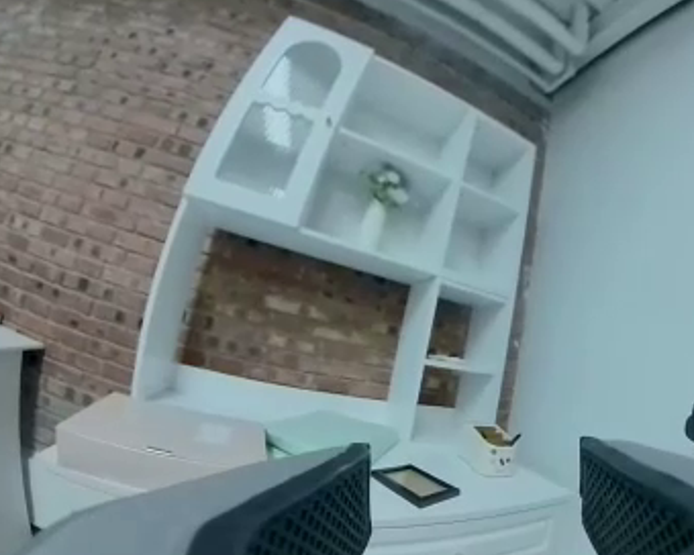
- I need to know: is pixel <282, 374> over 60 centimetres from the camera? Answer yes or no.
- yes
- Judging from the image, how far is the green box @ <321, 435> from pixel <627, 207> in cm?
- 123.7 centimetres
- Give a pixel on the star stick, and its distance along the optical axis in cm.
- star stick not visible
- From where this photo was taken, how far away is pixel <533, 300> in cm?
- 119.3 centimetres
